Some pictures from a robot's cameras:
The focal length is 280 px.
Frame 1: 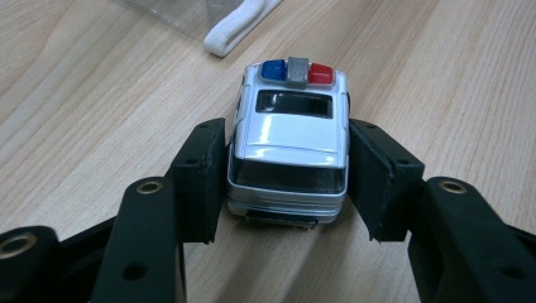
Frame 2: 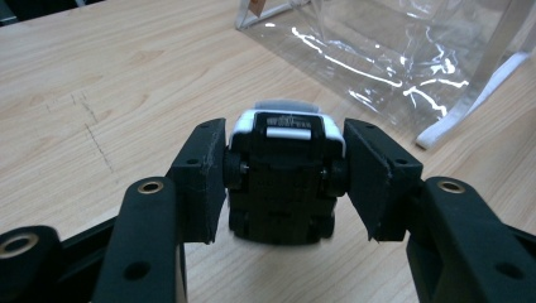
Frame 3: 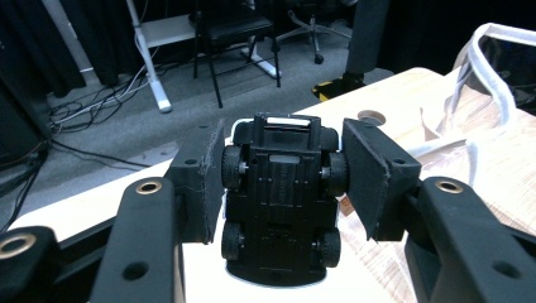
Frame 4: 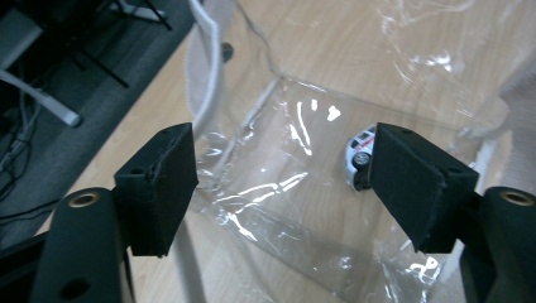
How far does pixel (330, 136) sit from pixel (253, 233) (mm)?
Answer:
approximately 134 mm
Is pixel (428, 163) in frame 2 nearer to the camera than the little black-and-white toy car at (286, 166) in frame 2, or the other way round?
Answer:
the little black-and-white toy car at (286, 166) in frame 2
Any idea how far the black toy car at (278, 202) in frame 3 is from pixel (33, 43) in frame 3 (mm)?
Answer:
approximately 2068 mm
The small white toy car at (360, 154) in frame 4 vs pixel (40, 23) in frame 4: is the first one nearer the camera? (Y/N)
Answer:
Y
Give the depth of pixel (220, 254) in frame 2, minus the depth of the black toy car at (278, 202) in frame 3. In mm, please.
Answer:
49 mm
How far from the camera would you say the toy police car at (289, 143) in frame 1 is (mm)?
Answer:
approximately 81 mm
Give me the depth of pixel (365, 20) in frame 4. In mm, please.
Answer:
approximately 365 mm
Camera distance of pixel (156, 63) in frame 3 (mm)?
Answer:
approximately 1997 mm
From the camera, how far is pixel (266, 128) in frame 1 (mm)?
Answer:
approximately 84 mm
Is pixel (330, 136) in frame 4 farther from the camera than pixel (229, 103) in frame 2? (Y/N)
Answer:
Y
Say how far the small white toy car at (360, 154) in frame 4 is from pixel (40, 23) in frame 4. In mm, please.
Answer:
approximately 1633 mm
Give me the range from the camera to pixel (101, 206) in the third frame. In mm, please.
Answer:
approximately 358 mm
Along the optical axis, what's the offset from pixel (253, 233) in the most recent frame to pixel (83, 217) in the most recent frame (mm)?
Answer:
approximately -223 mm
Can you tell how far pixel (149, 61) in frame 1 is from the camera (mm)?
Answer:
approximately 135 mm
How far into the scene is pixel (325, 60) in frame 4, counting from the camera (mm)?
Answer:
approximately 355 mm
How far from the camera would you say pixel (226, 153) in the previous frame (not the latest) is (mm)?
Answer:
approximately 106 mm
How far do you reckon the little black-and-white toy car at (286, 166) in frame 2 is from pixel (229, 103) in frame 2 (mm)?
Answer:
approximately 149 mm
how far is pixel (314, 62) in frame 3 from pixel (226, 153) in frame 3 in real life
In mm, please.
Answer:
approximately 2115 mm
